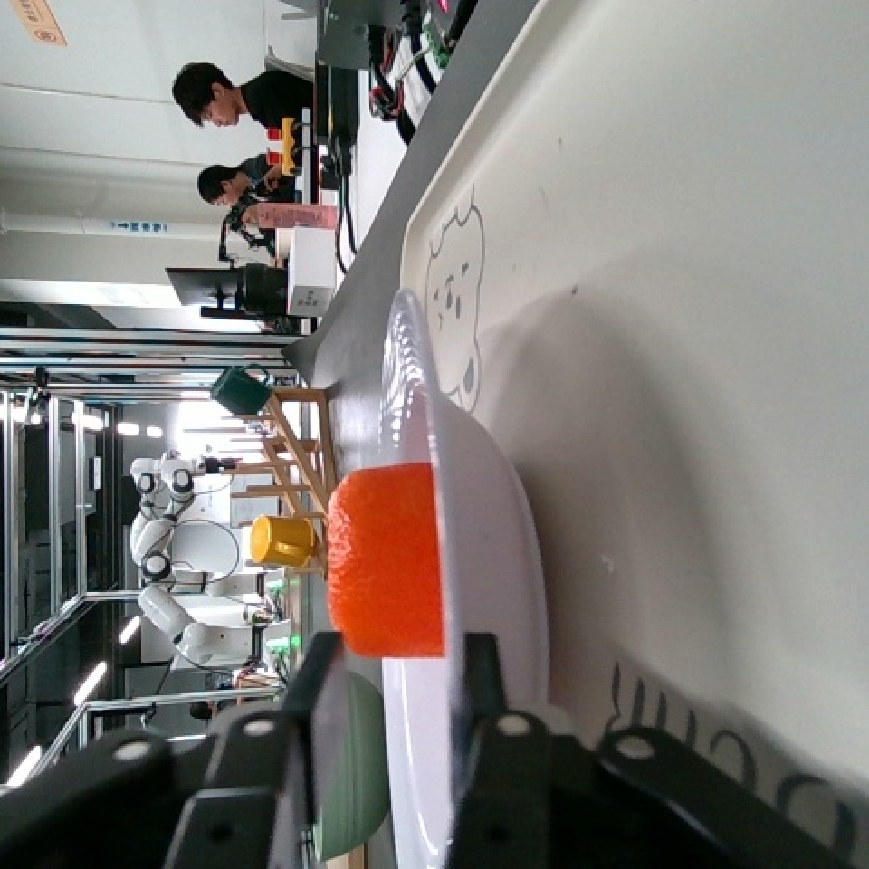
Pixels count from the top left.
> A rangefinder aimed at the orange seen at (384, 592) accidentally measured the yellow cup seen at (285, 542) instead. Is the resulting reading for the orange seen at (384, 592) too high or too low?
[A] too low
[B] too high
B
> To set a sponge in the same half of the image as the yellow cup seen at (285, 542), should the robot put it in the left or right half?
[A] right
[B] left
B
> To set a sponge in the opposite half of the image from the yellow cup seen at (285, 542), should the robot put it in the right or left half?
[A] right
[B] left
A
